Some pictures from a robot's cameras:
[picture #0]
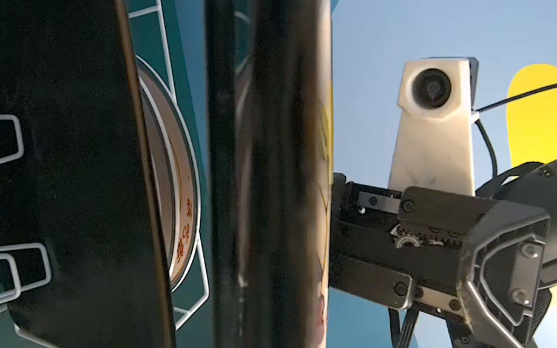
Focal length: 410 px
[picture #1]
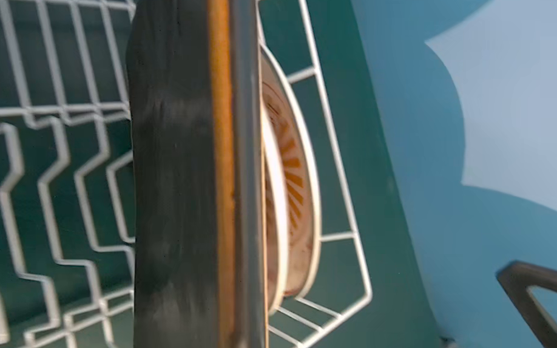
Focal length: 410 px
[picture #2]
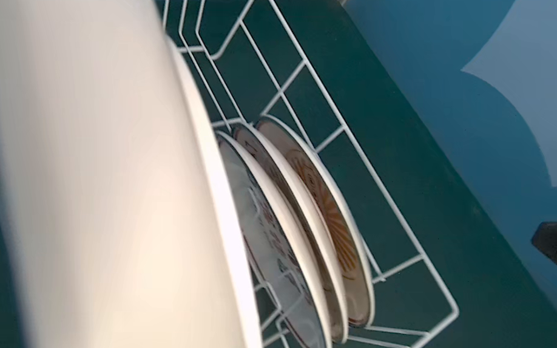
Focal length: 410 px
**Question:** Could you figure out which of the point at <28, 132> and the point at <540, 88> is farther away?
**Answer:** the point at <540, 88>

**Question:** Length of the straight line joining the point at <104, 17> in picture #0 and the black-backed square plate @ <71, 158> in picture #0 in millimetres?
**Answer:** 74 mm

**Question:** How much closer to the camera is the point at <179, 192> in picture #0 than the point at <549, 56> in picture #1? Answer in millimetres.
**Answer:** 319 mm

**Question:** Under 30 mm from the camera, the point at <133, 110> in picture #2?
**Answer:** no

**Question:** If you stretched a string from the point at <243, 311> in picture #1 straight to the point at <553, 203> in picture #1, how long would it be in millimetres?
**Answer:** 651 mm

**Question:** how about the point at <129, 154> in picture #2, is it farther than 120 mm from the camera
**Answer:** no

